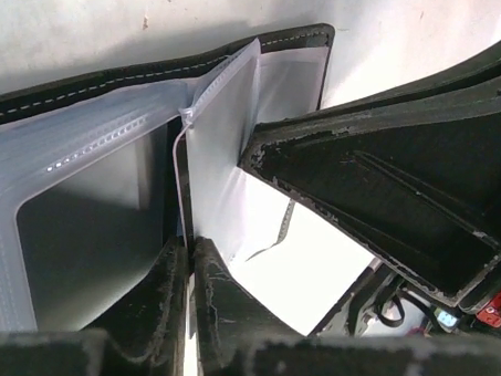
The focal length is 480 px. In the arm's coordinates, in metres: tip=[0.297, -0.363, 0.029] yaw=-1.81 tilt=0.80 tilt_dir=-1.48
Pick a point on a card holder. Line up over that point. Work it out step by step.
Card holder: at (38, 194)
Where the gripper would land: (164, 229)
Error right in the image: about -0.041 m
Error up in the image: about 0.040 m
Image right, in the arm's axes = (cos(yaw), sin(yaw)) = (cos(-1.81), sin(-1.81)) = (-0.237, -0.972)
Image up, in the arm's axes = (-sin(yaw), cos(yaw)) = (0.972, -0.237)
Move = error right * image right + error up * image up = -0.041 * (-0.237, -0.972) + 0.040 * (0.972, -0.237) = (0.049, 0.030) m
Goal = tip + move = (0.297, -0.363) + (0.049, 0.030) = (0.346, -0.333) m
Length of the move = sqrt(0.049^2 + 0.030^2) = 0.057 m
Lined up before the move (within 0.02 m)? 0.057 >= 0.02, so no
